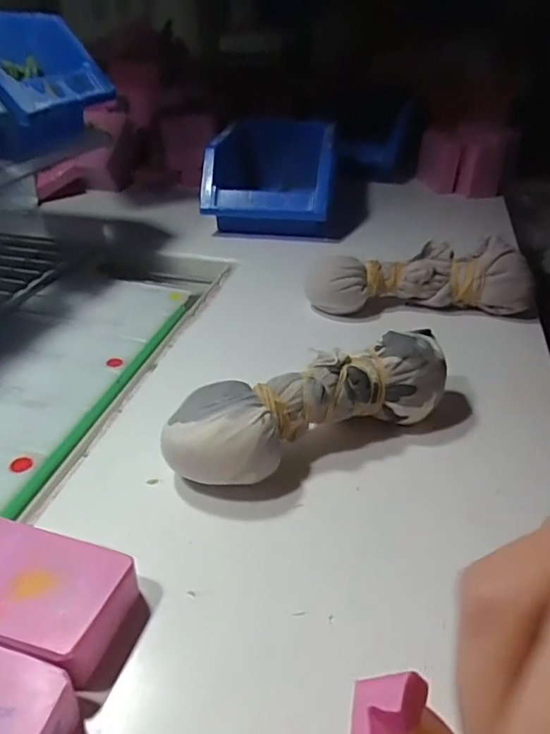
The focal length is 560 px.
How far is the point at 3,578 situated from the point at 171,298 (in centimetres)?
26.2

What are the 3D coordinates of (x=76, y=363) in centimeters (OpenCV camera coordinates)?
(-12.7, -0.2, 35.7)

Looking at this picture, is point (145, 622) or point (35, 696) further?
point (145, 622)

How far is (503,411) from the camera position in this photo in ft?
1.082

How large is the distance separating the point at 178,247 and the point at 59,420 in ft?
0.921

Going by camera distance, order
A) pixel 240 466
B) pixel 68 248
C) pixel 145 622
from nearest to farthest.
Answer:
1. pixel 145 622
2. pixel 240 466
3. pixel 68 248

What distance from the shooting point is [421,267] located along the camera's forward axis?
1.360 feet

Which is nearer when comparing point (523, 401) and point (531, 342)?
point (523, 401)

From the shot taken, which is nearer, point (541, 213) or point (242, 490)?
point (242, 490)

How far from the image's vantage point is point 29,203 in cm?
61.3

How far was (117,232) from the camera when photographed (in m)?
0.571

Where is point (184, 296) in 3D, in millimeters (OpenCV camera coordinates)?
(-71, -56, 438)

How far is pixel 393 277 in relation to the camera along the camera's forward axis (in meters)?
0.421

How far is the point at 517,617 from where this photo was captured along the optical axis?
99 millimetres

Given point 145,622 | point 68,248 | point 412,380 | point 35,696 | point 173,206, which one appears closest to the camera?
point 35,696

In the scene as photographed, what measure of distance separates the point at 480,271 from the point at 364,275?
0.084 m

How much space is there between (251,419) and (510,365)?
21.1cm

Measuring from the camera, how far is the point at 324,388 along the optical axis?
0.927 ft

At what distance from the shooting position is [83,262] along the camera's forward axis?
0.528 metres

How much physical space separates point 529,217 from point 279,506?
0.638 meters

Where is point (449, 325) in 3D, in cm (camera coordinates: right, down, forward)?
(13.2, -3.2, 42.1)

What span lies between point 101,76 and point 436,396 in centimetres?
35.4

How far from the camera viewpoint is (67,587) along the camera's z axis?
0.209m
